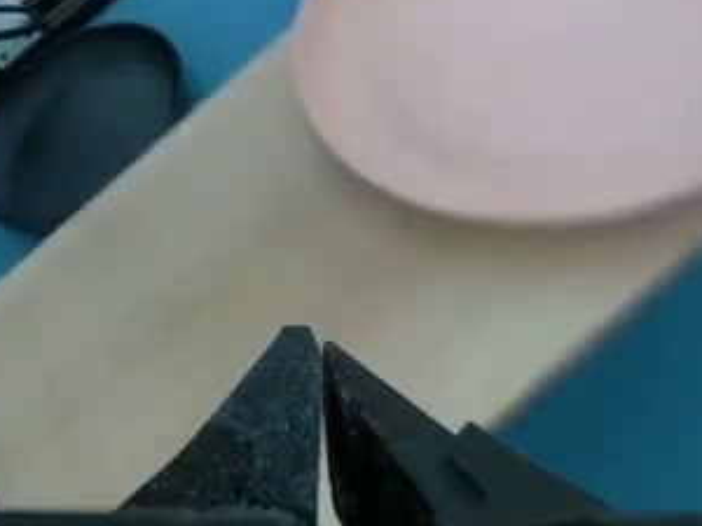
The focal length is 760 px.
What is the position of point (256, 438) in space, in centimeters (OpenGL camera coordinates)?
(-0.9, -1.6, -7.2)

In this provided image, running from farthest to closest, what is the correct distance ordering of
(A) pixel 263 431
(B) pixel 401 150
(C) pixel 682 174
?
(B) pixel 401 150 → (C) pixel 682 174 → (A) pixel 263 431

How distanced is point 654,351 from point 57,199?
0.408 metres

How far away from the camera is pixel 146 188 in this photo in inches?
13.27

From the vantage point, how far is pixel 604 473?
0.375 metres

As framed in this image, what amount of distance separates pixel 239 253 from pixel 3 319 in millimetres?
120

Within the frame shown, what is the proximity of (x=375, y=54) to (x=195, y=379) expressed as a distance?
0.521 feet

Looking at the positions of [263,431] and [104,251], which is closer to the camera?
[263,431]

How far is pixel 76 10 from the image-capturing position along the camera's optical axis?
63.8 cm

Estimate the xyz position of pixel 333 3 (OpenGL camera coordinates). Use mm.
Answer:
(-9, 115, -332)

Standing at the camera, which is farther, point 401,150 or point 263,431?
point 401,150

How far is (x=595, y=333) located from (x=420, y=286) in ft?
0.192

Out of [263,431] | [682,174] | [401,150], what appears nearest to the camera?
[263,431]

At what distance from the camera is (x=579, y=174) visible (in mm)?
285

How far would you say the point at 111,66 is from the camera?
59.5 cm

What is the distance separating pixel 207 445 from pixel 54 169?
54.9cm

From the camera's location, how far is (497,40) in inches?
12.84

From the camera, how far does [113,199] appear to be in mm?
340

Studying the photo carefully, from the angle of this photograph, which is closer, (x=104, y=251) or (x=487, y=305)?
(x=487, y=305)

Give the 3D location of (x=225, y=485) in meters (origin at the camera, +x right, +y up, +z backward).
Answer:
(-0.011, -0.018, -0.063)

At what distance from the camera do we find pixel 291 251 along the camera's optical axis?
29.9 cm

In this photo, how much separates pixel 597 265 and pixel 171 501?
224mm

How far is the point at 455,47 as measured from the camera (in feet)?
1.080
